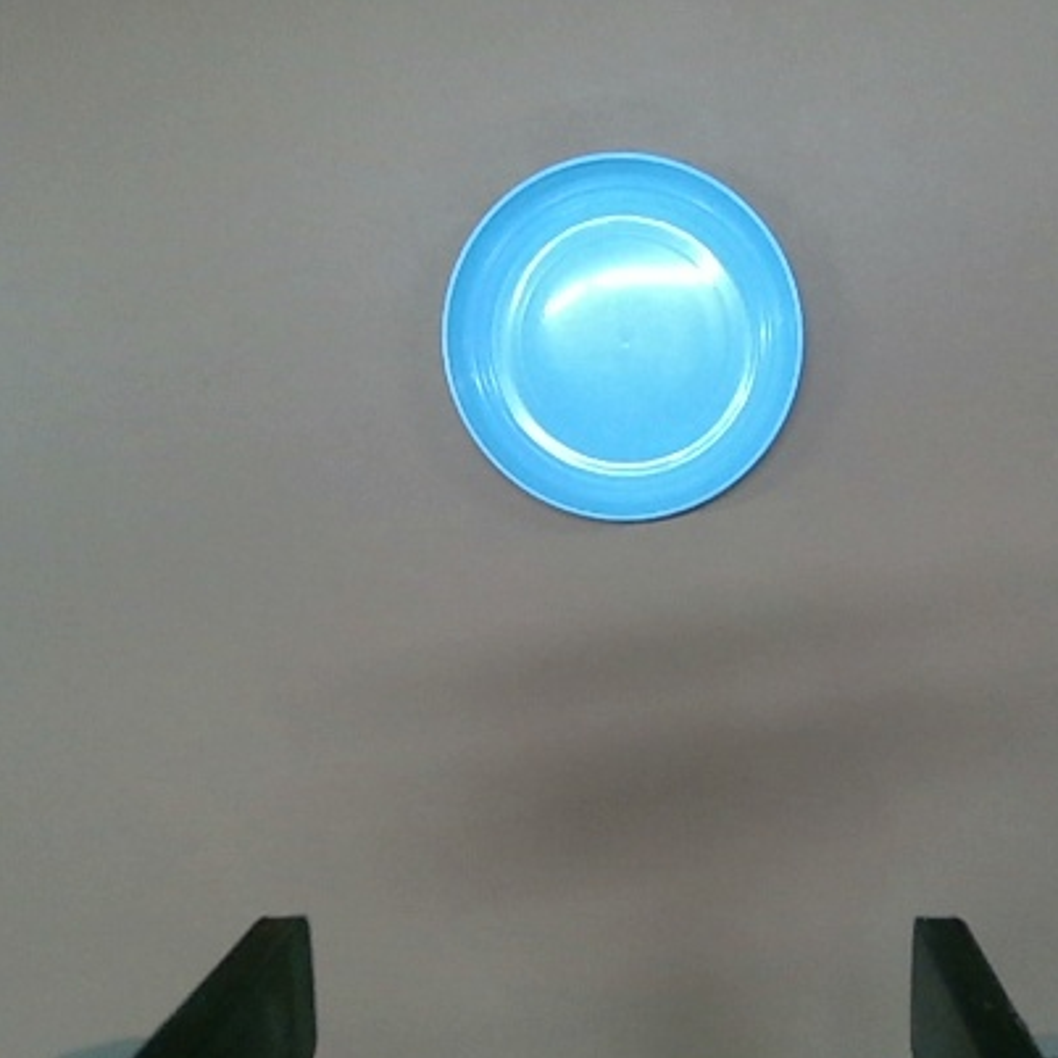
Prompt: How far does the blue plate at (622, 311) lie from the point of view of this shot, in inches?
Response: ~22.5 inches.

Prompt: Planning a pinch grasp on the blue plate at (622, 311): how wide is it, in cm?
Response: ~19.5 centimeters.

